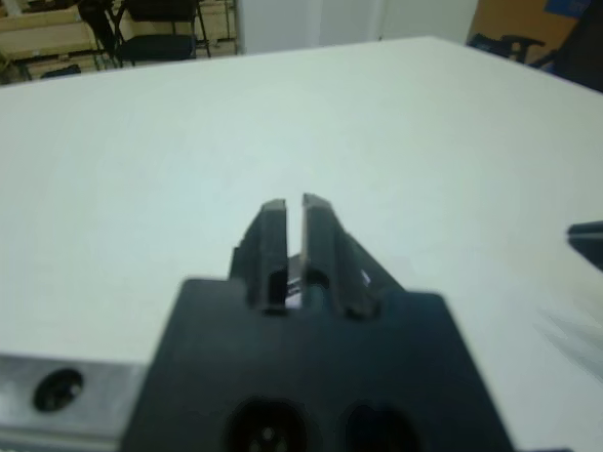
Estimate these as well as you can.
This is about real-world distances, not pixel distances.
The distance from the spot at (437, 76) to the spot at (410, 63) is 7.8cm.
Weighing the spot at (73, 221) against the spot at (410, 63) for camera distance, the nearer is the spot at (73, 221).
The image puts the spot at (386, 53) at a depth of 64.1cm.
